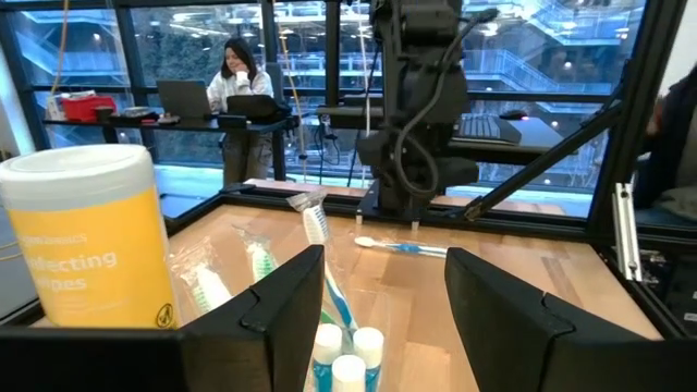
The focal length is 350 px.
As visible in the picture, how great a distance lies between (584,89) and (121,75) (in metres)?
4.47

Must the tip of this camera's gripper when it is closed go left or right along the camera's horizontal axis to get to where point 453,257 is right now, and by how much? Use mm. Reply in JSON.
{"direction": "right", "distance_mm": 19}

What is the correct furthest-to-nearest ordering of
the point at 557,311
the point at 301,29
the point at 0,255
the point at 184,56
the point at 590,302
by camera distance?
the point at 184,56 > the point at 301,29 > the point at 0,255 > the point at 590,302 > the point at 557,311

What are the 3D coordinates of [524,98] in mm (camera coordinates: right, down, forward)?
(1544, -903, 3136)

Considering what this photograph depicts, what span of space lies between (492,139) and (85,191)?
99.1 centimetres

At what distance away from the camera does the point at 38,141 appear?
368.5cm

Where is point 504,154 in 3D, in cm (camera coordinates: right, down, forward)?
(44.1, -13.1, 101.3)

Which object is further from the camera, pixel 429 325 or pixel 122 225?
pixel 429 325

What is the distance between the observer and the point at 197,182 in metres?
3.41

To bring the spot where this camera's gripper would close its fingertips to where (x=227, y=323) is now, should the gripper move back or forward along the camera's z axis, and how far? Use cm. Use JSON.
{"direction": "back", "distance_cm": 4.9}

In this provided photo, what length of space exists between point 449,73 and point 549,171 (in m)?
2.85

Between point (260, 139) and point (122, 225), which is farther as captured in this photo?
point (260, 139)

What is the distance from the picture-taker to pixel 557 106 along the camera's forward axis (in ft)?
10.12

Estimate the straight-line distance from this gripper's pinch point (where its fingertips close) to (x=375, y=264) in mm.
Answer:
440

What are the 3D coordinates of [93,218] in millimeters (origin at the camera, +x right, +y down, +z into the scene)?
(-201, 15, 271)

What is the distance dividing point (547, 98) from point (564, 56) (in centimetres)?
36.5

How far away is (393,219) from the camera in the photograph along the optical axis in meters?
0.66

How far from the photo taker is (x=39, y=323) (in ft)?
1.36

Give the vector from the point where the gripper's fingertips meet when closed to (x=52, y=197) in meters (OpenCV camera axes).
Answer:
(-0.230, -0.020, 0.146)

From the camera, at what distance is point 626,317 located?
0.43 m

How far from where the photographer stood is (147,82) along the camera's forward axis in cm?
366.8

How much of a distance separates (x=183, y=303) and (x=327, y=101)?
2.922 ft

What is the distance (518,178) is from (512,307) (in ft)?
1.93

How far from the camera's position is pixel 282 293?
72 millimetres

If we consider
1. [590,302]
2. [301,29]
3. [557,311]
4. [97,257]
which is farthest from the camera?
[301,29]

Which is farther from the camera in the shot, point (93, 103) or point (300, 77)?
point (300, 77)

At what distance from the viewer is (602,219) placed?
582 millimetres
